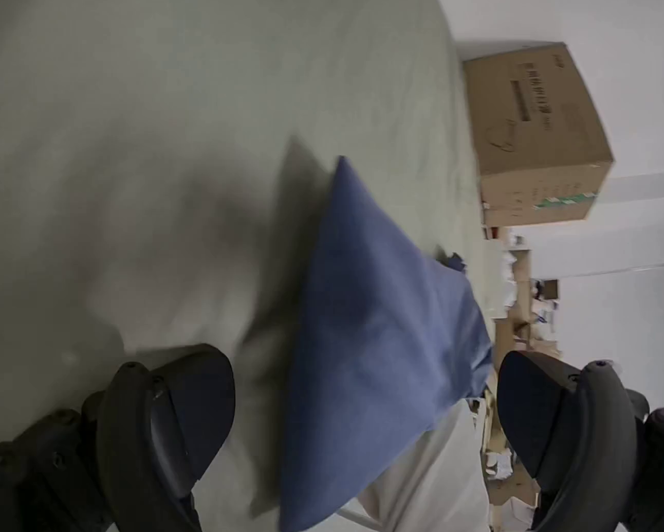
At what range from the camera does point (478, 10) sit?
0.693 m

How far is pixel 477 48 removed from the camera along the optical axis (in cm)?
87.2

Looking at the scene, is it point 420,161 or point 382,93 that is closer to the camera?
point 382,93

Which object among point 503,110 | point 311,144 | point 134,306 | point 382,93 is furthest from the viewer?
point 503,110

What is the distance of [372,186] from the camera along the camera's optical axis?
0.603 feet

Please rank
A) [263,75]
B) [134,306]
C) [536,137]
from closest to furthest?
[134,306] → [263,75] → [536,137]

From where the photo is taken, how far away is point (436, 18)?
504 millimetres

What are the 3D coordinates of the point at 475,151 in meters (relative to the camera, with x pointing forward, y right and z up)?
(0.855, 0.483, 0.382)

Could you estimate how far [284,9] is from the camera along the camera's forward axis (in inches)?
4.20

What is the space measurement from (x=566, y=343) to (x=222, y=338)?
11.211ft

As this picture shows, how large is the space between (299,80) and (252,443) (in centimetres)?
16.1

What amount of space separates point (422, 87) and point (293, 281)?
31.5 centimetres

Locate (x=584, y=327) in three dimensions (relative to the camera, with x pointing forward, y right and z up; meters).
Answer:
(2.258, 2.590, -0.760)

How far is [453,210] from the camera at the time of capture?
0.413m

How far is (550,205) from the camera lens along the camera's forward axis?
3.025ft

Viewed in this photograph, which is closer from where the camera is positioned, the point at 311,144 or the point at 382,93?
the point at 311,144

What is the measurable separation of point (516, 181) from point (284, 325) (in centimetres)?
99.6

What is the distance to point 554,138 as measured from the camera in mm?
707

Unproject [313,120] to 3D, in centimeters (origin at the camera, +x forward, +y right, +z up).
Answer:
(13.2, -1.1, 7.1)

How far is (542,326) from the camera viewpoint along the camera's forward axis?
8.180ft

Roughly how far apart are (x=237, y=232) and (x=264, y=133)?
42 mm

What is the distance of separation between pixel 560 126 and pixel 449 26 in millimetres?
579

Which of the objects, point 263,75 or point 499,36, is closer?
point 263,75
